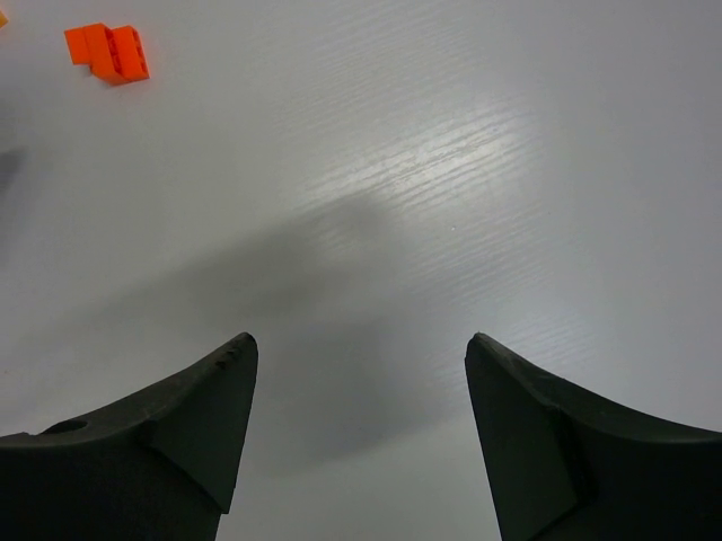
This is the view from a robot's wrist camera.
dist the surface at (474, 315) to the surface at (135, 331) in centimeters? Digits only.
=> 19.0
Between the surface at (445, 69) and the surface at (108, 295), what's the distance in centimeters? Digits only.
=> 22.0
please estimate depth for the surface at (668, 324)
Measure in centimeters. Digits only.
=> 25.3
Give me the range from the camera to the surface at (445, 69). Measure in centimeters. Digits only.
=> 23.1
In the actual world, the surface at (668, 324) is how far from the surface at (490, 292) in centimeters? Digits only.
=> 10.6
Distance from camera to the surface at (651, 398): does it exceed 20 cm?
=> Yes.
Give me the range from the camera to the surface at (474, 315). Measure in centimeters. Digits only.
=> 25.0
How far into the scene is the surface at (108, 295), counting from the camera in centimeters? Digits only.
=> 24.4
